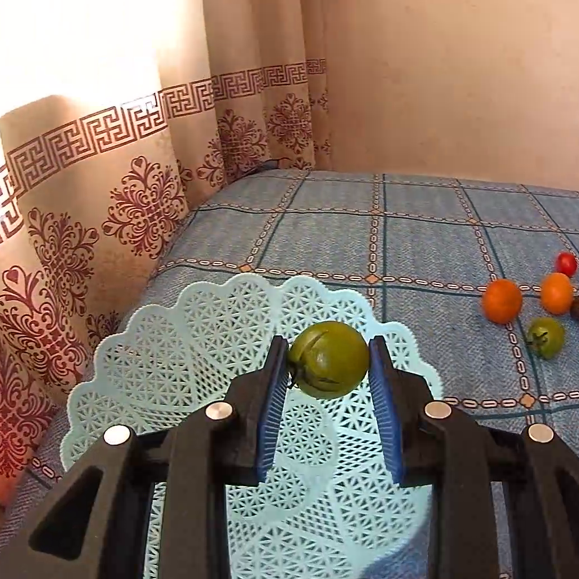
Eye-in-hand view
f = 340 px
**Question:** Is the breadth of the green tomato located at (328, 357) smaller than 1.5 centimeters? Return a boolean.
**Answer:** false

